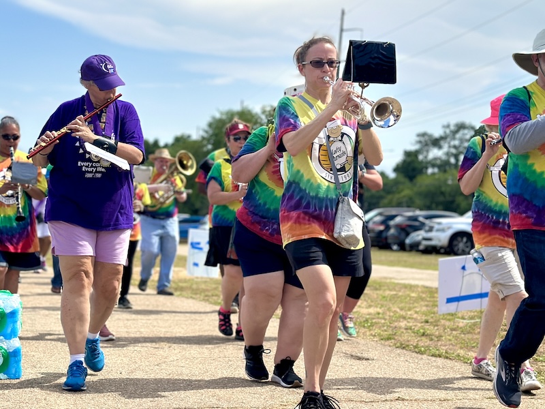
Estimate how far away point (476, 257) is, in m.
5.941
